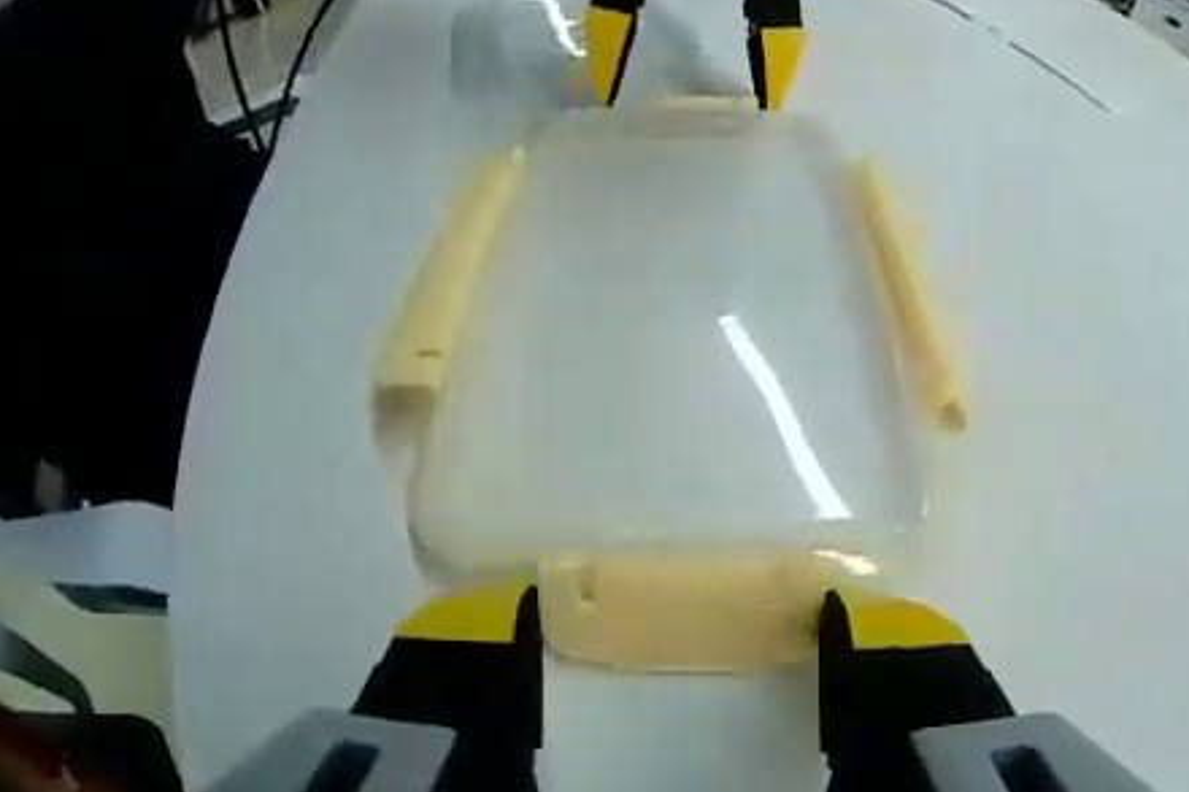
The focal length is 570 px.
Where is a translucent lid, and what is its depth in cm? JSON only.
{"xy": [679, 385], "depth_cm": 16.3}
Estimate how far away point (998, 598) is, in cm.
12.0
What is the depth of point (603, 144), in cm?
24.3
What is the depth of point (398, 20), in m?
0.410
